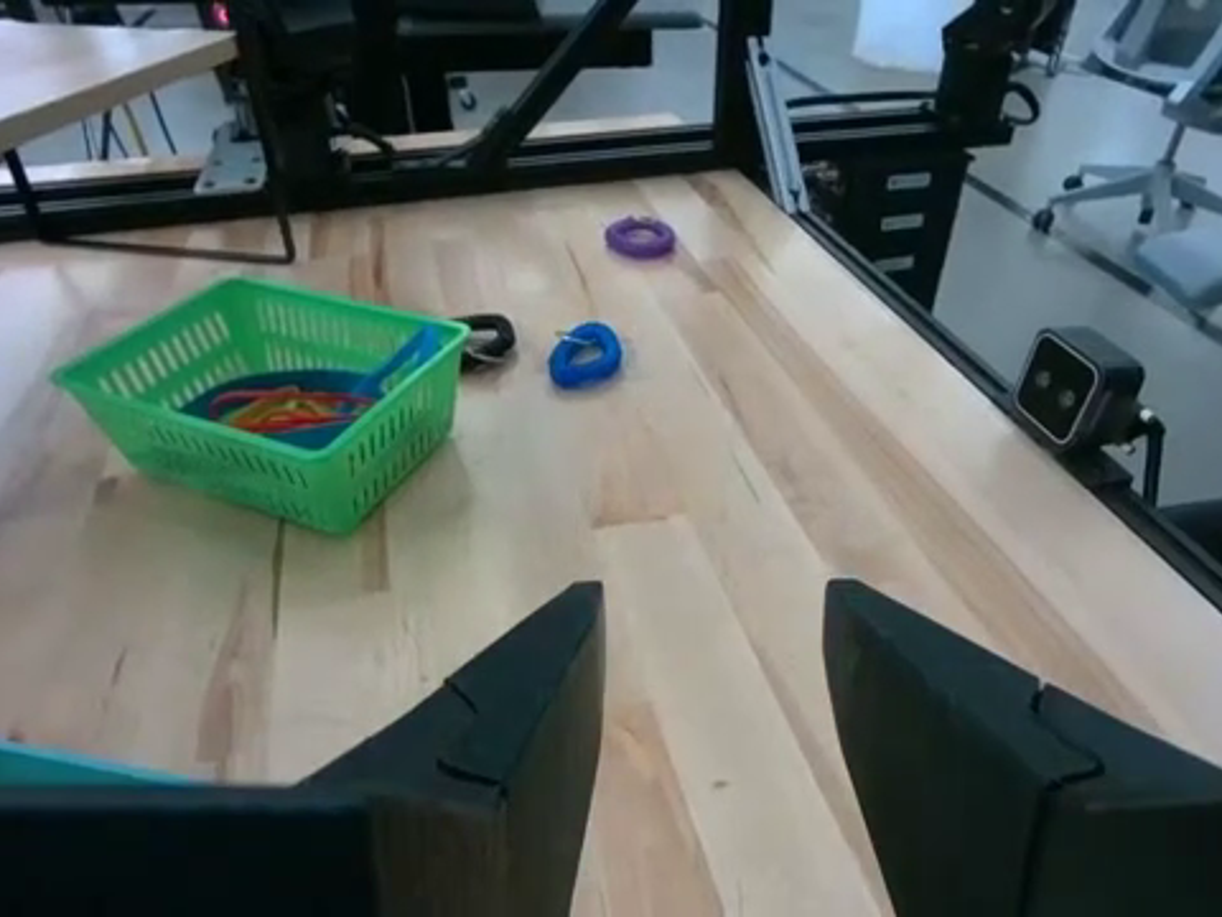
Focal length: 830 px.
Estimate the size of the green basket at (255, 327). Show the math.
Physical span ≈ 16.3 cm
Edge pixels: (78, 359), (444, 439)
Apparent span = √((444 − 78)² + (439 − 359)²) = 375 px
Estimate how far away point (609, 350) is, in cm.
46.3
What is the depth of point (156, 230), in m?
0.62
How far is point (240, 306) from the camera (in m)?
0.43
